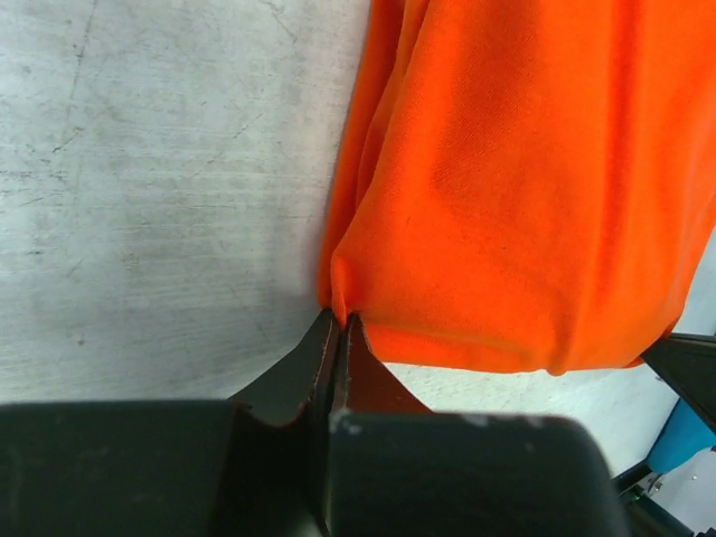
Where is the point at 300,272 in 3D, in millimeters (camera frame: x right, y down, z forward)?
(-17, 1, 139)

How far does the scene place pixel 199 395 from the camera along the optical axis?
0.450ft

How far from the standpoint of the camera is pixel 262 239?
127 millimetres

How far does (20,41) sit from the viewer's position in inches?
3.31

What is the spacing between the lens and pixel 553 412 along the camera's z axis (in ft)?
0.932

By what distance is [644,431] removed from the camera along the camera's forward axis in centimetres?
41.7

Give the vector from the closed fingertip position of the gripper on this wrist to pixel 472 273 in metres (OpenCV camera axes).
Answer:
(0.045, -0.016, 0.001)

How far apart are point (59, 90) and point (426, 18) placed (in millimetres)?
91

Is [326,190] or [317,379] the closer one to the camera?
[317,379]

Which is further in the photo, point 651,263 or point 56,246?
point 651,263

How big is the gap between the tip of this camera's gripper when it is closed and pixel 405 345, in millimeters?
29

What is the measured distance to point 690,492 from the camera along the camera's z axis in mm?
665

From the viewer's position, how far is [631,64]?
6.13 inches

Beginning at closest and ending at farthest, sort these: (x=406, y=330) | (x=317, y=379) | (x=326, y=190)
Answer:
1. (x=317, y=379)
2. (x=326, y=190)
3. (x=406, y=330)

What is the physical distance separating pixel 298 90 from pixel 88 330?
0.083 metres

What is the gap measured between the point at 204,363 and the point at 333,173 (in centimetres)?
7.0

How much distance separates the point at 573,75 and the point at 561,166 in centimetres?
2.9

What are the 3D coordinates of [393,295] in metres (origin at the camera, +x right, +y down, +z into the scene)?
(0.012, 0.008, 0.141)

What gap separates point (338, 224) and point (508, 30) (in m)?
0.075

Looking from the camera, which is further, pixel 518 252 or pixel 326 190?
pixel 518 252

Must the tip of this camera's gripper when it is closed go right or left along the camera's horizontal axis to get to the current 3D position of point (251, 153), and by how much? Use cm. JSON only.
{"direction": "left", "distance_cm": 2.2}

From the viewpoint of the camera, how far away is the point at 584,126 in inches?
5.92

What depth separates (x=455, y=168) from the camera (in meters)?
0.137

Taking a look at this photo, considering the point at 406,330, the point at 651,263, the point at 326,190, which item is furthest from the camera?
the point at 651,263

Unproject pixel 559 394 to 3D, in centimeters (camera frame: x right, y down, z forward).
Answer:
(13.2, 8.0, 27.9)

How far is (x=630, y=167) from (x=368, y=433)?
192mm

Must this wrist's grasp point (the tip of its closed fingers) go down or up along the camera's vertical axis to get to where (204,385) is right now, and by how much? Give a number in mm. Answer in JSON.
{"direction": "down", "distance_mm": 19}
